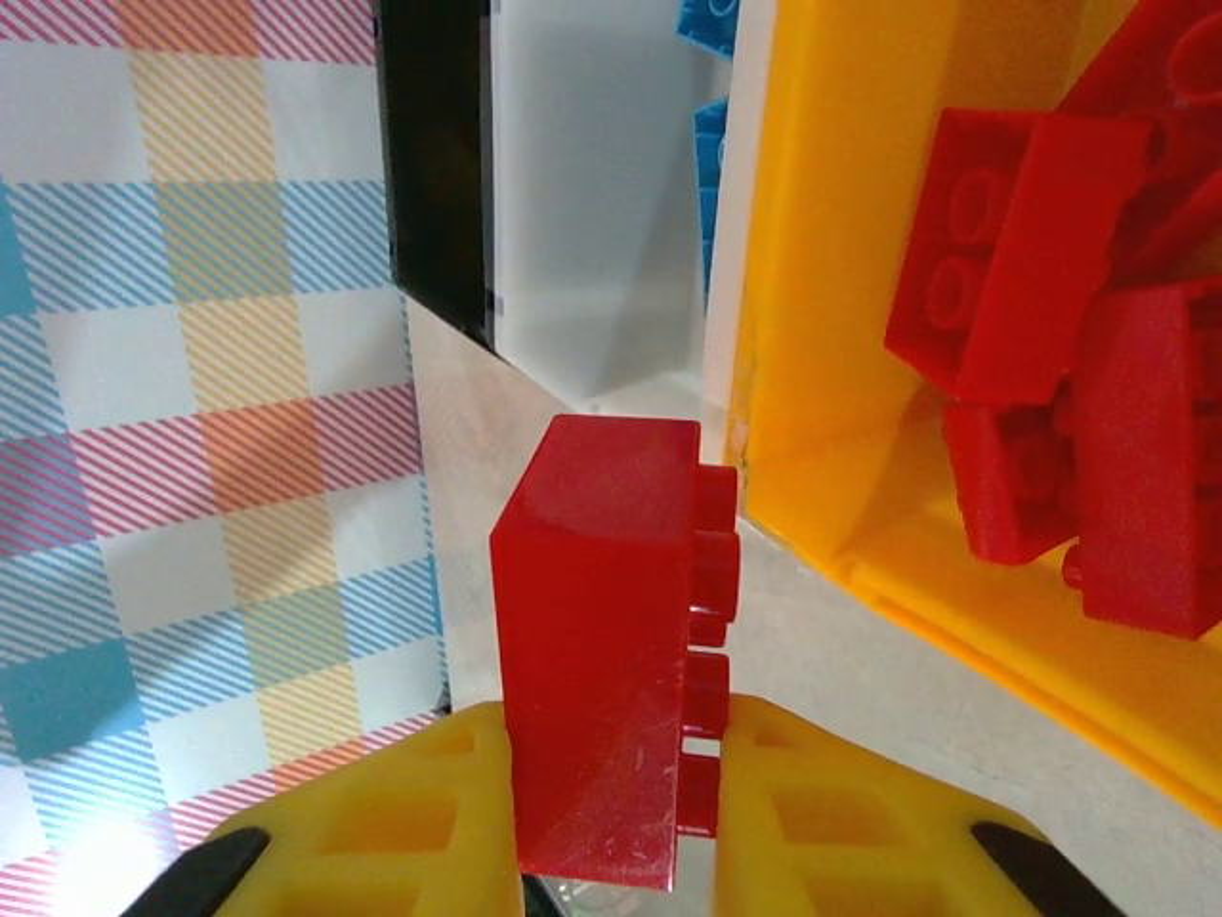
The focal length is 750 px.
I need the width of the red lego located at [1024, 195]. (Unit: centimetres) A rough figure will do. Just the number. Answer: 4
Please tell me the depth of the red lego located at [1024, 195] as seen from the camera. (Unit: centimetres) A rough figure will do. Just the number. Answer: 12
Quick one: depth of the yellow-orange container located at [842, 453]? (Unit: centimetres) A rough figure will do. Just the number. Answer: 17
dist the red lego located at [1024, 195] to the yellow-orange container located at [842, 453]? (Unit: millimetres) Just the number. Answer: 65
